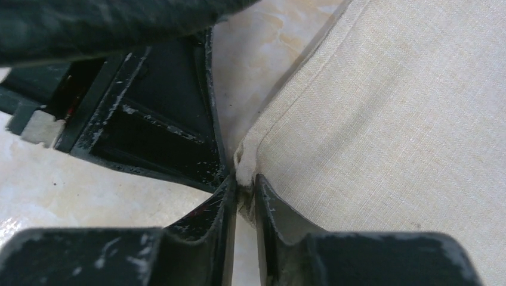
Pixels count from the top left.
the cream-beige square cloth napkin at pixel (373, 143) lateral position vs fingertips = 3.1 inches right.
the cream-beige square cloth napkin forward distance from tips along the approach axis = 1.0 inches.
